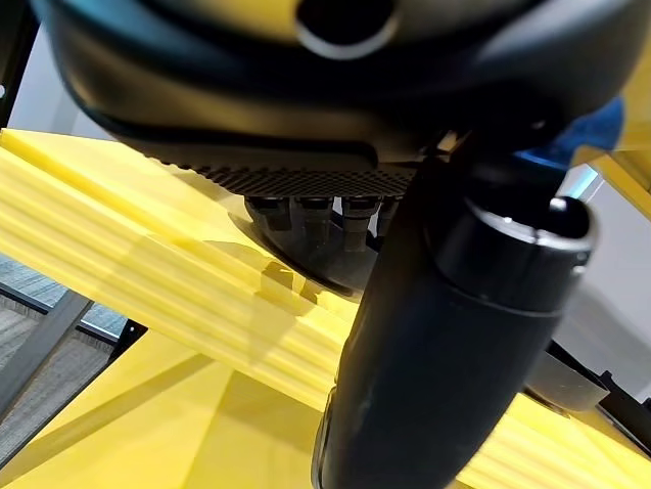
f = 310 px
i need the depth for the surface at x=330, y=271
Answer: Estimated at 21.0cm.
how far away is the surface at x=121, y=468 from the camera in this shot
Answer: The depth is 40.8cm.
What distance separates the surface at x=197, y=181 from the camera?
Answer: It's roughly 24.6cm from the lens.
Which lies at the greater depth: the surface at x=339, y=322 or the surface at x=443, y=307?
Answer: The surface at x=339, y=322 sits farther back.
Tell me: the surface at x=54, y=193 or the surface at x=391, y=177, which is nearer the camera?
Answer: The surface at x=391, y=177 is in front.
